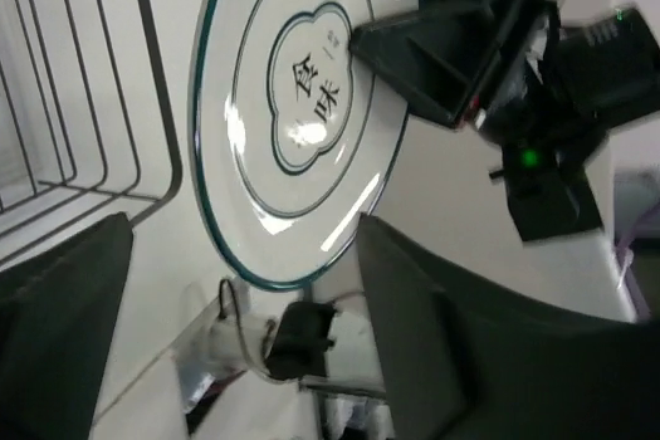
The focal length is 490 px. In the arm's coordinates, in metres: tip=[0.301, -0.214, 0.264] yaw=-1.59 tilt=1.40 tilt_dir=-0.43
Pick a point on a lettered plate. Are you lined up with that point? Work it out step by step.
Lettered plate: at (298, 130)
Spot straight below the gripper: left of the image
Gap right in the image ≈ 0.044 m
Gap up in the image ≈ 0.042 m
Image right, in the arm's axes = (cos(yaw), sin(yaw)) = (cos(-1.59), sin(-1.59)) = (-0.019, -1.000)
Image up, in the arm's axes = (-sin(yaw), cos(yaw)) = (1.000, -0.019)
Move = gap right × image right + gap up × image up = 0.044 × (-0.019, -1.000) + 0.042 × (1.000, -0.019) = (0.041, -0.045) m
Goal = tip + move = (0.301, -0.214) + (0.041, -0.045) = (0.342, -0.259) m
Distance to move = √(0.041² + (-0.045)²) = 0.061 m
Lined up (within 0.02 m)? 0.061 ≥ 0.02, so no
